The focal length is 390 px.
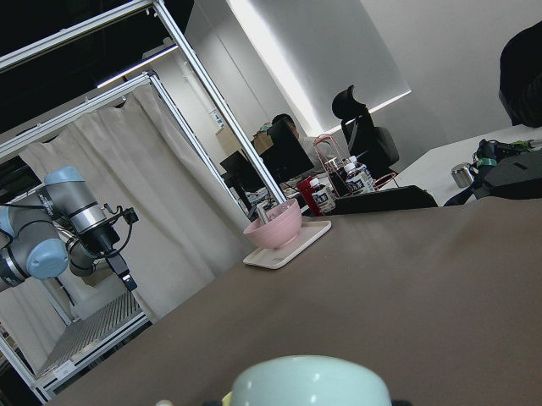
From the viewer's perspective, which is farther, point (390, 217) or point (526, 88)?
point (526, 88)

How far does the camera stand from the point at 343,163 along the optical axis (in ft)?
4.08

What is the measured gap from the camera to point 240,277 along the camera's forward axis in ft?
3.80

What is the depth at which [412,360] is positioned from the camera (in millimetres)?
439

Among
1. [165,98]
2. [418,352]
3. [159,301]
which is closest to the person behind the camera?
[418,352]

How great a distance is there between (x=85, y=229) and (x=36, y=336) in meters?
1.70

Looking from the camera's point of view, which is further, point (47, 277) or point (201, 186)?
point (201, 186)

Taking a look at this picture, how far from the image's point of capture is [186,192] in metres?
1.95

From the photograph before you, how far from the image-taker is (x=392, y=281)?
2.060 feet

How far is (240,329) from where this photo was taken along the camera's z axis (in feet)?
2.65

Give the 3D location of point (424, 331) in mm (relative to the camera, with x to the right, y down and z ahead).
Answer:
(184, 156, 472)

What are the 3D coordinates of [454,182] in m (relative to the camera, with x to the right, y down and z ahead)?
(0.542, -0.058, 1.165)

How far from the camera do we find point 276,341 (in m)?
0.67

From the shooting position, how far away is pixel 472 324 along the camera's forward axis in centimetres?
43.6

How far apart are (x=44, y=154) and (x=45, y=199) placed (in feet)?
3.73

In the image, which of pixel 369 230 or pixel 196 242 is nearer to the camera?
pixel 369 230

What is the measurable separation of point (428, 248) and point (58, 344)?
2.27m

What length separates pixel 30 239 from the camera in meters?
0.74

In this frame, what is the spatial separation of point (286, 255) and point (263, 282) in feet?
0.42

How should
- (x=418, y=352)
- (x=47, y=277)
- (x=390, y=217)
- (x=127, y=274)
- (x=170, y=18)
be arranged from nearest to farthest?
(x=418, y=352)
(x=47, y=277)
(x=127, y=274)
(x=390, y=217)
(x=170, y=18)

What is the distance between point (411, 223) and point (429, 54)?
251.1 centimetres

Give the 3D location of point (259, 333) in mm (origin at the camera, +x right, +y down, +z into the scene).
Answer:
(-23, 248, 736)

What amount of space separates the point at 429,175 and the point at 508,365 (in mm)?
1078
